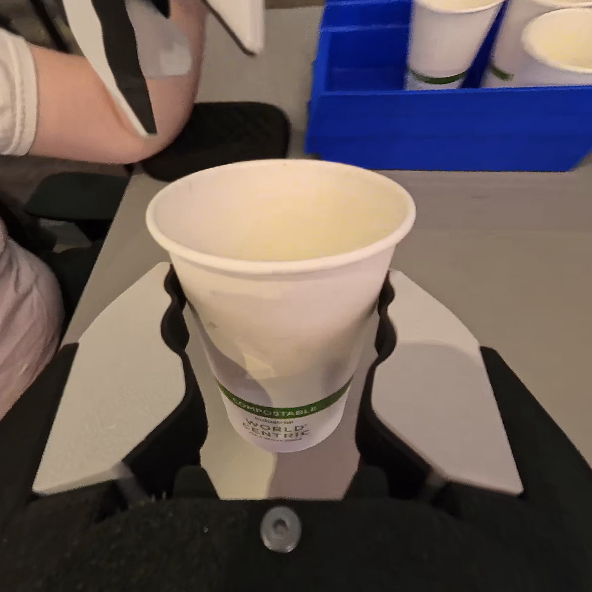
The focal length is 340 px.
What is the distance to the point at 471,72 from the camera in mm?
452

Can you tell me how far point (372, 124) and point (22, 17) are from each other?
304.1 centimetres

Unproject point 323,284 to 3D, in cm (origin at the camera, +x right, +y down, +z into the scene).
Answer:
(0.7, -0.3, 9.0)

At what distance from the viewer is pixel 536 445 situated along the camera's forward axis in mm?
67

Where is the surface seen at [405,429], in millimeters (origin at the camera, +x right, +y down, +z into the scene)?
(22, 26, 68)

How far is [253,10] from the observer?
11.1cm

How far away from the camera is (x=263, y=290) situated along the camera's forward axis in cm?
9.0

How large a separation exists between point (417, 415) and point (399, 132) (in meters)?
0.335

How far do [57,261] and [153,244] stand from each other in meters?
0.272

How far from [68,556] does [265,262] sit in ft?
0.207

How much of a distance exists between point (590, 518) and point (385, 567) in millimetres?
37

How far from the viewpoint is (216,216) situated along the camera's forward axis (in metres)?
0.142

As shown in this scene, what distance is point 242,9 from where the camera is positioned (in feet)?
0.358

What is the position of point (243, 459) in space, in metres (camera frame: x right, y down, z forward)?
(-0.043, 0.131, 0.271)

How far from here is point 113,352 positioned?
82 millimetres

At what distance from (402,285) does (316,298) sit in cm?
3.6

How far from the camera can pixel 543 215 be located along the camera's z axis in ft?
1.155

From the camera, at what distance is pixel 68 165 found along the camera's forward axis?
4.796ft
